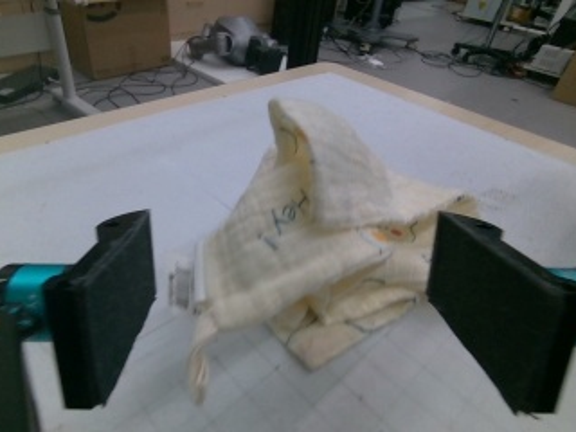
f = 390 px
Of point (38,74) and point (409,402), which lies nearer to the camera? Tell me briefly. Of point (409,402) and point (38,74), the one nearer the lens is point (409,402).
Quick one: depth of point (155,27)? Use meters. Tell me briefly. The distance between the lens and point (155,27) is 2.21 meters.
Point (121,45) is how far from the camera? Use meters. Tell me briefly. From where the picture was taken, point (121,45) is about 2.12 meters away.
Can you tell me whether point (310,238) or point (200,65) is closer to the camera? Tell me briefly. Of point (310,238) and point (200,65), nearest the camera position is point (310,238).
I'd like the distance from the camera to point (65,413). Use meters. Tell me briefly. Point (65,413) appears at a camera distance of 0.16 meters.
